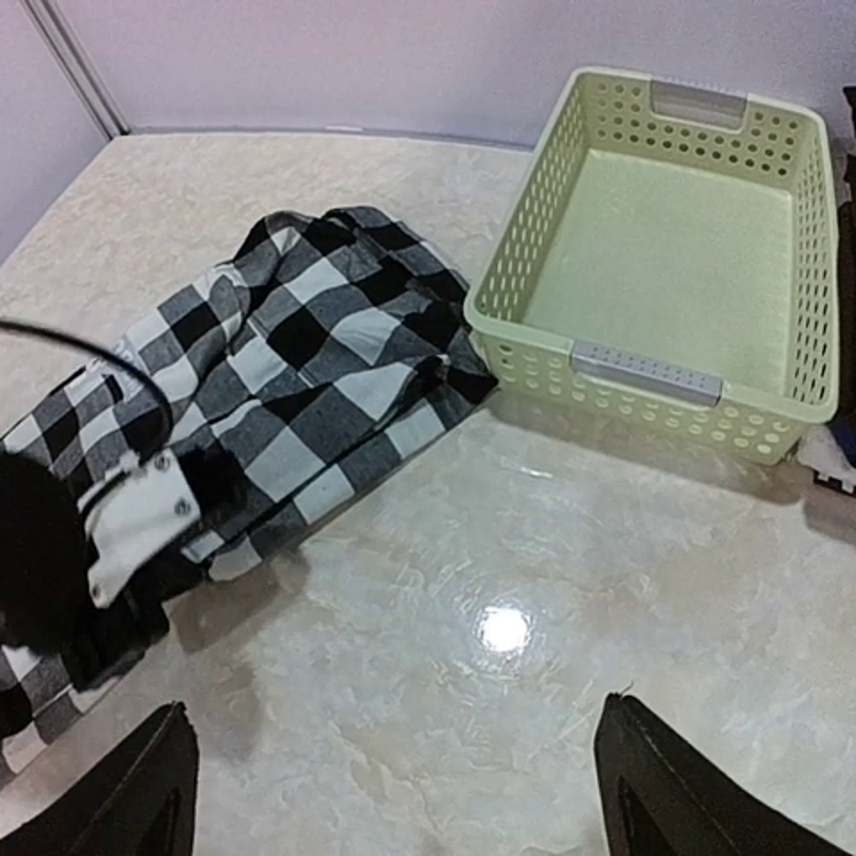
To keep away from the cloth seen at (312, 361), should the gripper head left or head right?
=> Right
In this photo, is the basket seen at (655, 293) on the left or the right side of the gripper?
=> Right
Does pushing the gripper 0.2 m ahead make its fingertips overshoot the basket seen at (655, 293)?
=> No
